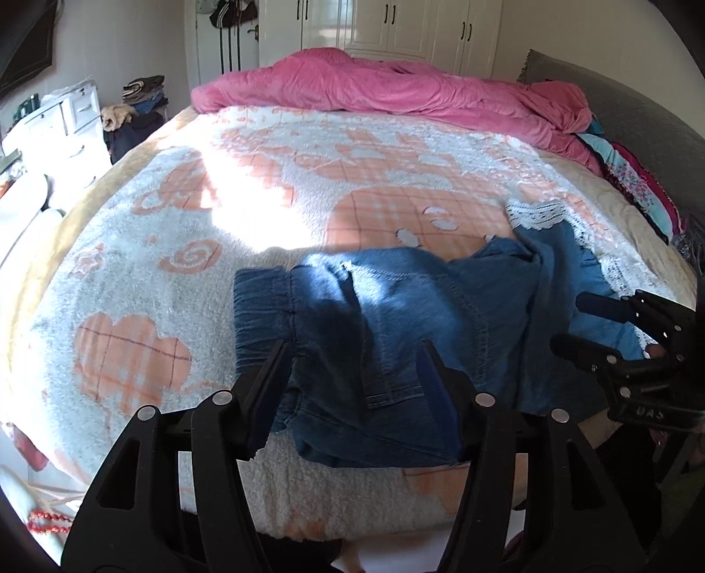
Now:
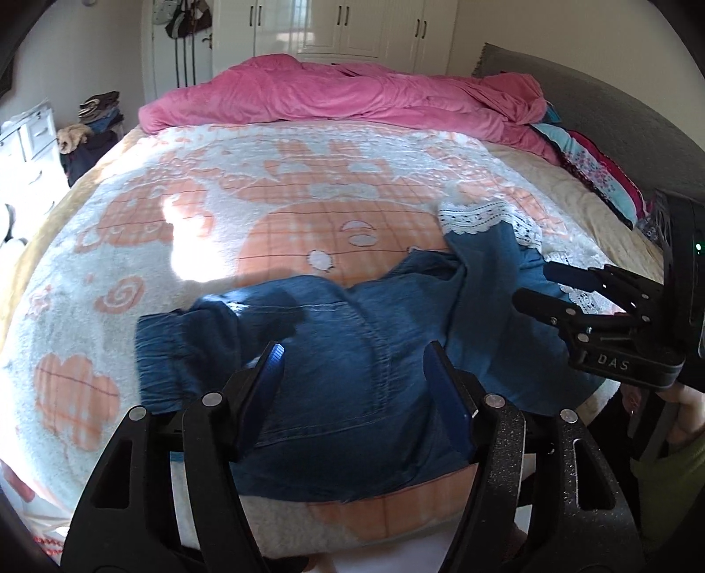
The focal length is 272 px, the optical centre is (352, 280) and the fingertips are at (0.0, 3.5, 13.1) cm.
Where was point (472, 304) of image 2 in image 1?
[549, 288]
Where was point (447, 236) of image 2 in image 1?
[516, 229]
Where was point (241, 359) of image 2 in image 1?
[357, 319]
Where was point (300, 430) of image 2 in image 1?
[417, 391]
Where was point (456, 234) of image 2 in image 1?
[524, 229]
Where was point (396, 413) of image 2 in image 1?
[493, 380]
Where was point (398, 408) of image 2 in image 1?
[495, 375]
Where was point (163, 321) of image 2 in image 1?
[270, 275]
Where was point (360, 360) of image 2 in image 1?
[463, 329]
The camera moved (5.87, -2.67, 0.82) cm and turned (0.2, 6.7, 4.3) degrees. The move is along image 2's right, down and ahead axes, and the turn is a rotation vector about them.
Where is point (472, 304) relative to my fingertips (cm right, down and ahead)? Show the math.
Match in image 1: (549, 288)
Lens distortion: too large to triangulate
Estimated depth: about 23.0 cm
Right of the camera: about 11.0 cm
Down from the camera: about 2.1 cm
Offset = (right, down, depth) - fingertips = (11.0, 2.1, 23.0) - (0.0, 3.5, 13.1) = (11.0, -1.4, 9.9) cm
If I closed now, would that point be between the fingertips? no
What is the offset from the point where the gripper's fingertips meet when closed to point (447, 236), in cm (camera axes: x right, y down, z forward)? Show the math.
Match in image 1: (516, 229)
Lens distortion: too large to triangulate
Estimated depth: about 32.9 cm
Right of the camera: about 12.2 cm
Down from the camera: about -5.7 cm
Offset = (right, down, depth) - fingertips = (12.2, -5.7, 32.9) - (0.0, 3.5, 13.1) = (12.2, -9.2, 19.8) cm
If I closed now, would that point be between the fingertips? no
